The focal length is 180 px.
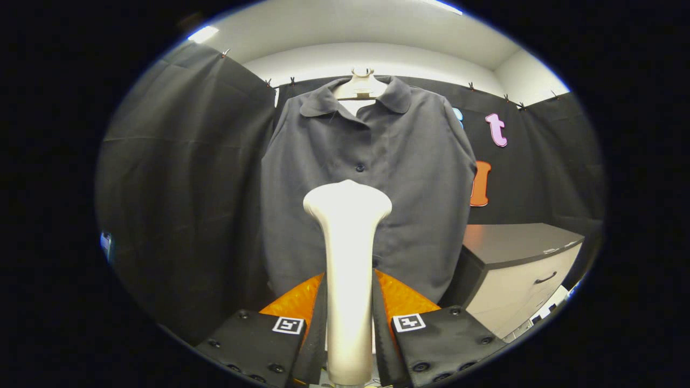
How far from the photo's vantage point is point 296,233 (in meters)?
0.315

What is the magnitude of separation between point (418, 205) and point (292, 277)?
28.6 cm

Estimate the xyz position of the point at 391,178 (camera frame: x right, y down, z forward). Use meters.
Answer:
(0.073, -0.046, 0.303)

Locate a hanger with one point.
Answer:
(362, 81)

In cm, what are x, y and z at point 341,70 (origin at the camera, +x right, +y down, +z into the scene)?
(-6.9, -119.9, 103.7)

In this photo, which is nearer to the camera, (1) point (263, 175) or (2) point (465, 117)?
(1) point (263, 175)

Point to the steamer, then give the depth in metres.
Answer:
(348, 258), 0.121 metres

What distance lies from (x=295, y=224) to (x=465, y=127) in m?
1.226

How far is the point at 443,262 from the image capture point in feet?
0.892

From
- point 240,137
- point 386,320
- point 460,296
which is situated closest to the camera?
point 386,320

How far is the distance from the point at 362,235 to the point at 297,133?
1.007ft

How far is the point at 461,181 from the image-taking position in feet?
0.875

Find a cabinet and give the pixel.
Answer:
[517,264]

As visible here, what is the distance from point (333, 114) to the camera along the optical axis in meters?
0.323

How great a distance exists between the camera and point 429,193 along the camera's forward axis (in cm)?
28.9

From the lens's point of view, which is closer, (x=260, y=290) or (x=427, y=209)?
(x=427, y=209)

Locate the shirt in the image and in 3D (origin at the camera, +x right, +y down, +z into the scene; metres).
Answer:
[413, 165], at (0.115, -0.073, 0.298)

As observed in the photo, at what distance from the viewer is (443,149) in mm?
289

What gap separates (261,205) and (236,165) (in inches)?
24.63

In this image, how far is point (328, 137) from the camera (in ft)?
1.071

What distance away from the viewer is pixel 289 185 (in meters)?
0.324
